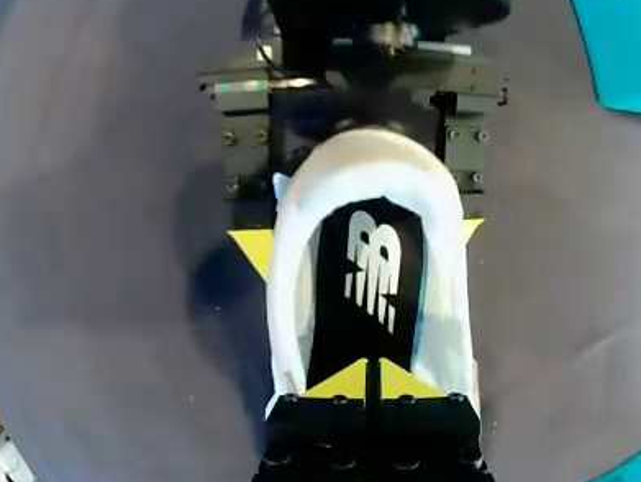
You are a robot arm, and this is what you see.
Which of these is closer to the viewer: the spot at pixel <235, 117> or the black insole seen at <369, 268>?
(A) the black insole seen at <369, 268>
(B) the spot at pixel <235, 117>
(B) the spot at pixel <235, 117>
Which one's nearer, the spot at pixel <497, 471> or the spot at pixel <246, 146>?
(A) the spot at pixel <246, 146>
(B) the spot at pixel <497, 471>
(A) the spot at pixel <246, 146>
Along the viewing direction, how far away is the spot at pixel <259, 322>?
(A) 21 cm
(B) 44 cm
(A) 21 cm
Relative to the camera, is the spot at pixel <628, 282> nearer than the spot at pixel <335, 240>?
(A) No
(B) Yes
(A) No
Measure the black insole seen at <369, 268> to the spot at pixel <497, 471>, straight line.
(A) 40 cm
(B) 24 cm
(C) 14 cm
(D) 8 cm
(B) 24 cm
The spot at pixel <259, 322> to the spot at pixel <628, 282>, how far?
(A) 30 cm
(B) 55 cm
(A) 30 cm
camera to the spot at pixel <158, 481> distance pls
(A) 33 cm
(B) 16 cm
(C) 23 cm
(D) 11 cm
(C) 23 cm
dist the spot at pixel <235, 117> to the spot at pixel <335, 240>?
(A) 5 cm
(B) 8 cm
(B) 8 cm
